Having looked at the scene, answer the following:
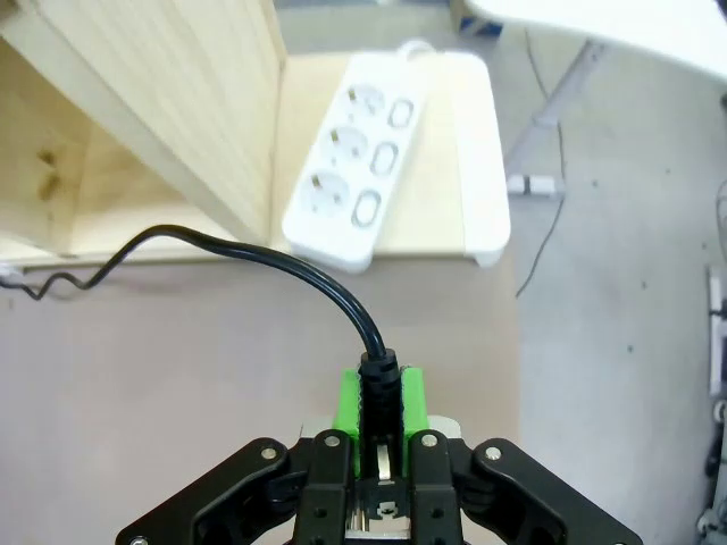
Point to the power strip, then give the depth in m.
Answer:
(353,170), 0.299 m

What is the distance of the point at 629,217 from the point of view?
129.6 centimetres

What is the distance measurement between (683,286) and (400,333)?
1.488 meters

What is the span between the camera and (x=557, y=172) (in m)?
1.323

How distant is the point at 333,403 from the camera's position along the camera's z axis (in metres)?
0.363

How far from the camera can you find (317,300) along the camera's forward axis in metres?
0.379

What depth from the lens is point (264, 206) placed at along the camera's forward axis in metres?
0.312

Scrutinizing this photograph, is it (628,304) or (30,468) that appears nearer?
(30,468)

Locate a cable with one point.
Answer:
[274, 259]

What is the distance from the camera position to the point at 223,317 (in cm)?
37.6

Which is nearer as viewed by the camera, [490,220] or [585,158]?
[490,220]

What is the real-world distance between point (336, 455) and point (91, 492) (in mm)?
431

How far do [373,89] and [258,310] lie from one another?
22.2cm

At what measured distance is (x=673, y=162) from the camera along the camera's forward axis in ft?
4.380

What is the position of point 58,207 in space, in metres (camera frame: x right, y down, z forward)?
(-0.277, -0.068, 0.298)

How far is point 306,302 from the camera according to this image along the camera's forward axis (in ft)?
1.242

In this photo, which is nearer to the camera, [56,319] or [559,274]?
[56,319]

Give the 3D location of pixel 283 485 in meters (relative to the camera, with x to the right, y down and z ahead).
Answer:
(-0.021, 0.053, 0.097)

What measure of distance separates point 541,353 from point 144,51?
1.333m
